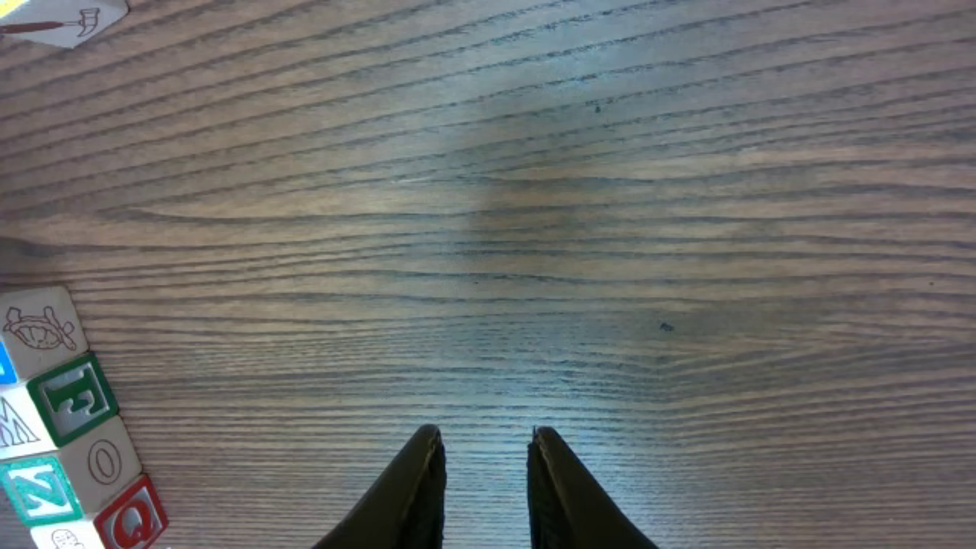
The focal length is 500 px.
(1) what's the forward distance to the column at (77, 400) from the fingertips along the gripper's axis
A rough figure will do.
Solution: approximately 9 cm
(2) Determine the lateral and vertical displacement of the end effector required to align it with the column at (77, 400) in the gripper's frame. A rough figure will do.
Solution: left: 17 cm and down: 6 cm
